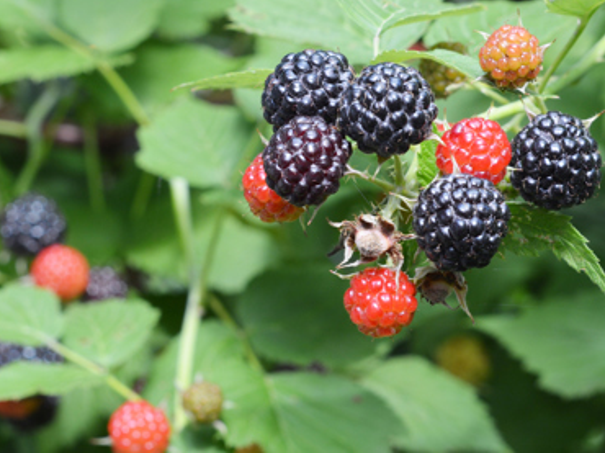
### What is the depth value of the pink-red raspberry at [380, 301] (millimeters)?
155 mm from the camera.

### How distant is the ripe black berry at [555, 162] from the green leaf at [324, 13] (millimeters)?
That's roughly 69 mm.

### depth from camera for the spot at [48, 336]
(in millimeters)
I'd say 225 mm.

### Check whether the distance from the camera to the ripe black berry at [555, 162] is below 80 mm.
nope

### What is the distance between the camera and the green leaf at [324, 13] (millimeters)?
204 mm, roughly.

### Estimate the real-world distance between the pink-red raspberry at [380, 301] and the spot at [136, 327]. (in millimeters)
~85 mm

